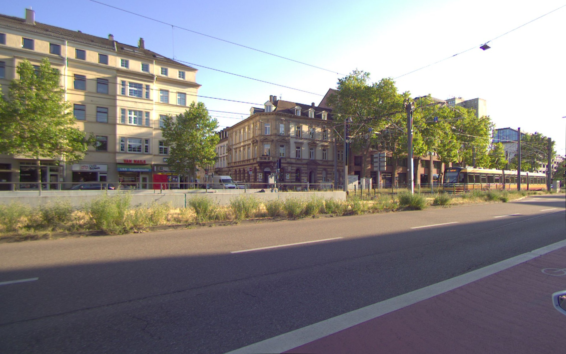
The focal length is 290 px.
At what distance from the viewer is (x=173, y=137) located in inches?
1375

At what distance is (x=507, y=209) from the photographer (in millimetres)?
14893

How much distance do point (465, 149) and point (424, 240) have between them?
2123 inches

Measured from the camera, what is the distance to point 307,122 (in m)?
55.2

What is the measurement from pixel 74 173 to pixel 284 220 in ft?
138

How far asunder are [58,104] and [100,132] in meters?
8.35

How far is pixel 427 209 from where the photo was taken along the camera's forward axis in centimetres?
1396

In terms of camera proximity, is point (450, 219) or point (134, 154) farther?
point (134, 154)

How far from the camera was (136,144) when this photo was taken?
37139 mm

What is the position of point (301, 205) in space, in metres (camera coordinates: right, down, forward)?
(0.57, 0.92, 10.48)

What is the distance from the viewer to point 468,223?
9878mm

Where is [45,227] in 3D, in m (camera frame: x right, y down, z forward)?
(-5.71, 1.11, 6.92)

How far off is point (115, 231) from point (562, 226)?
1347 cm

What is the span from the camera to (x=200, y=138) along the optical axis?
3271 cm

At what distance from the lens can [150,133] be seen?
37.8m

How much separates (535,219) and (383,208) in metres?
5.61

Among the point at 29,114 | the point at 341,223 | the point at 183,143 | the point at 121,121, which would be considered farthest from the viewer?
the point at 121,121

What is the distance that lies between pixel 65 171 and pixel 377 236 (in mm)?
38166

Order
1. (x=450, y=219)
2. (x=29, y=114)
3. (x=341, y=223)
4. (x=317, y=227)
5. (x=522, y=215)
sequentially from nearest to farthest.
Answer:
(x=317, y=227) → (x=341, y=223) → (x=450, y=219) → (x=522, y=215) → (x=29, y=114)

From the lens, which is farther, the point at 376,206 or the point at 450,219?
the point at 376,206

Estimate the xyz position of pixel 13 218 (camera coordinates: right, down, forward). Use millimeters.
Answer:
(-6243, 864, 6671)

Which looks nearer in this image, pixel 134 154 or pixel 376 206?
pixel 376 206

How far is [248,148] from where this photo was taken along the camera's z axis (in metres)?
56.0
